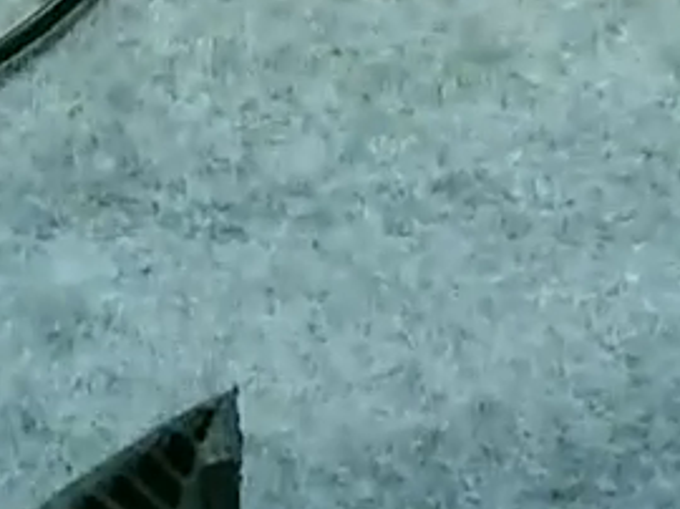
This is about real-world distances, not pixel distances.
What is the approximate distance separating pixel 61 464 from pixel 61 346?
0.072 ft

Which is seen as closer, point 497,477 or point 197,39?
point 497,477

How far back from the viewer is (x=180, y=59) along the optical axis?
231mm

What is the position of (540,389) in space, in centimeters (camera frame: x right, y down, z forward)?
(3.5, 2.4, 20.2)

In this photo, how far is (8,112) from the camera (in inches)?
8.95

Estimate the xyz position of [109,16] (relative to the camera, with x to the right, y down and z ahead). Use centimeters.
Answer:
(-4.8, -4.9, 23.5)

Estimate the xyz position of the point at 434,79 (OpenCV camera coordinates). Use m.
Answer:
(0.019, -0.035, 0.227)

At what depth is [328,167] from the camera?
0.723 feet

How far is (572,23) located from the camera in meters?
0.231

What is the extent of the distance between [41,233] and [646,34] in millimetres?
125

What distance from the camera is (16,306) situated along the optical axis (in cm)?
21.1

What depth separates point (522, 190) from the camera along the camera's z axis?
0.713 feet

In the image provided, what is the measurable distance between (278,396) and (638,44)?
101 millimetres

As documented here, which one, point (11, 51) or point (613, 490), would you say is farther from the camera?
point (11, 51)

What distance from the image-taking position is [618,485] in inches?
7.69

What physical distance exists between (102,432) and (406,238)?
66 millimetres

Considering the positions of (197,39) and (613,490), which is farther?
(197,39)

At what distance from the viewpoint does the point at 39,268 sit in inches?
8.42

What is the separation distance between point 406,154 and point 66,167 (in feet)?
0.219

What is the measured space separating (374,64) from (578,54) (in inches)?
1.59

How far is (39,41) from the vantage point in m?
0.233
